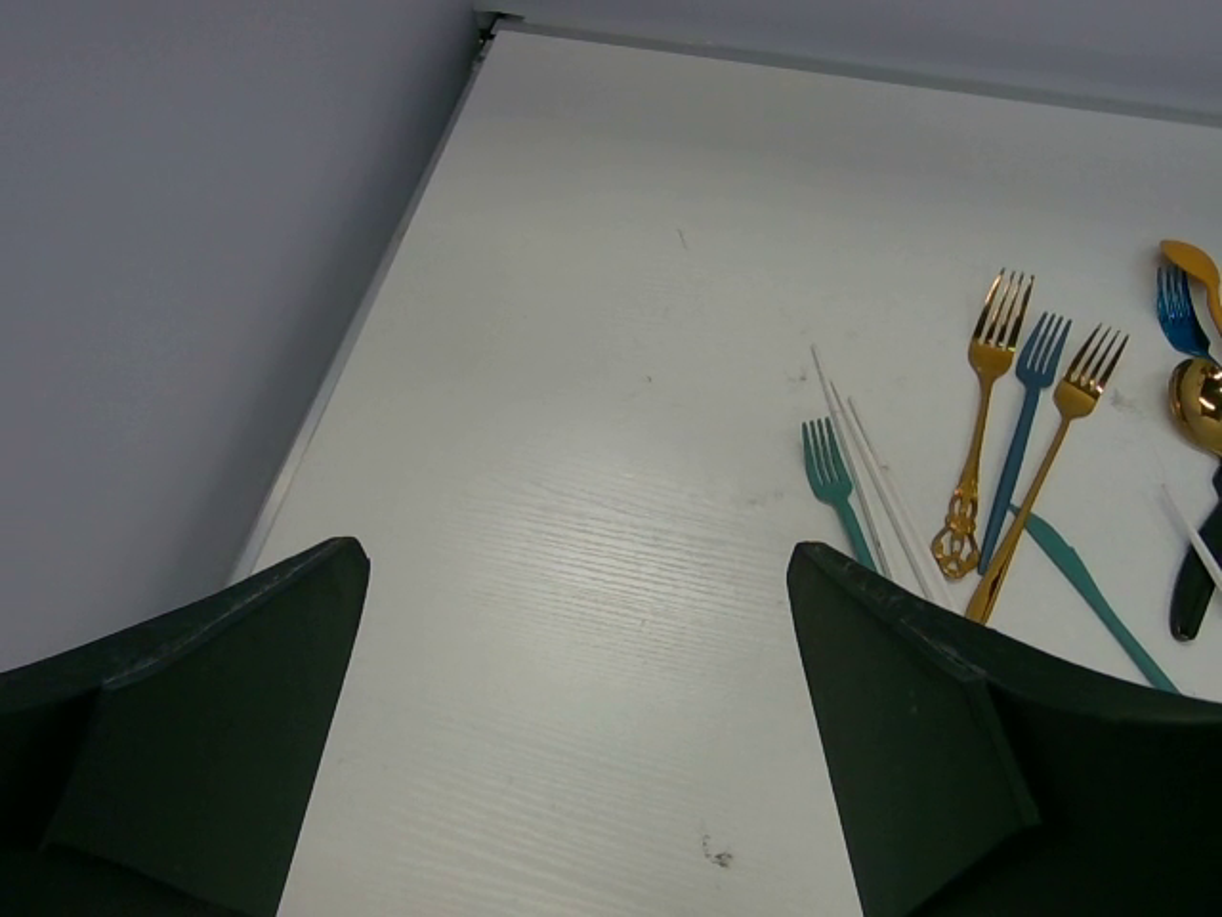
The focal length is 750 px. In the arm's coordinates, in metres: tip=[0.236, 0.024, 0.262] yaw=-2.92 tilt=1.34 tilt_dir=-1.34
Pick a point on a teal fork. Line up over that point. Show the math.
Teal fork: pixel (831, 478)
Going straight down, the gripper lands at: (611, 727)
Offset right in the image ~ 0.127 m
Offset up in the image ~ 0.136 m
Image right, in the arm's axes = (cos(yaw), sin(yaw)) = (cos(-2.92), sin(-2.92)) = (-0.976, -0.220)
Image up, in the arm's axes = (-sin(yaw), cos(yaw)) = (0.220, -0.976)
Move = offset right * image right + offset up * image up = 0.127 * (-0.976, -0.220) + 0.136 * (0.220, -0.976) = (-0.094, -0.161) m
Target = tip + move = (0.236, 0.024) + (-0.094, -0.161) = (0.142, -0.137) m
Length of the move = sqrt((-0.094)**2 + (-0.161)**2) = 0.186 m
Lined up before the move (within 0.02 m)? 0.186 >= 0.02, so no
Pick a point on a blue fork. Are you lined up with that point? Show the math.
Blue fork: pixel (1026, 421)
Going straight down, the gripper lands at: (611, 727)
Offset right in the image ~ 0.247 m
Offset up in the image ~ 0.172 m
Image right, in the arm's axes = (cos(yaw), sin(yaw)) = (cos(-2.92), sin(-2.92)) = (-0.976, -0.220)
Image up, in the arm's axes = (-sin(yaw), cos(yaw)) = (0.220, -0.976)
Move = offset right * image right + offset up * image up = 0.247 * (-0.976, -0.220) + 0.172 * (0.220, -0.976) = (-0.203, -0.222) m
Target = tip + move = (0.236, 0.024) + (-0.203, -0.222) = (0.033, -0.198) m
Length of the move = sqrt((-0.203)**2 + (-0.222)**2) = 0.301 m
Lined up (within 0.02 m)? 0.301 >= 0.02, so no
